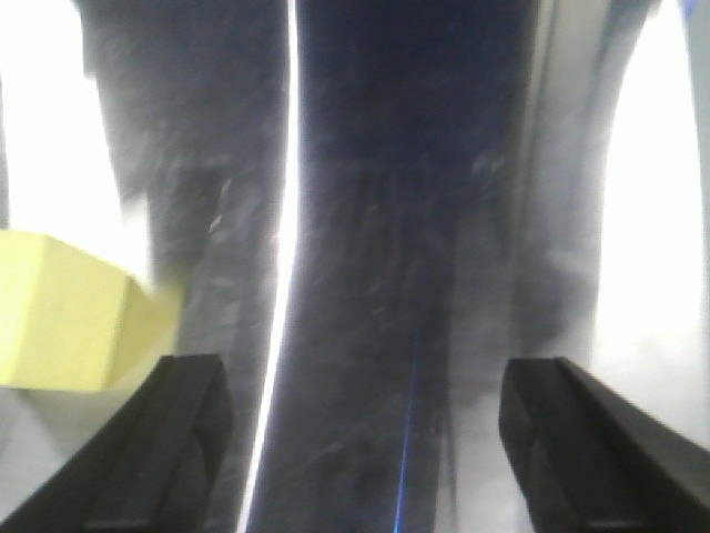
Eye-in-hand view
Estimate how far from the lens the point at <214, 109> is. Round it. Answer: Approx. 0.30 m.
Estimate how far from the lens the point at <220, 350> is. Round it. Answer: Approx. 0.25 m.
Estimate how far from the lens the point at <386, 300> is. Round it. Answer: Approx. 0.25 m.
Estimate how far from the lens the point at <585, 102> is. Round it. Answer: Approx. 0.26 m.
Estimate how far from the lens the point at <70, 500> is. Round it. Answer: Approx. 0.07 m.
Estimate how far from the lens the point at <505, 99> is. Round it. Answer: Approx. 0.27 m.
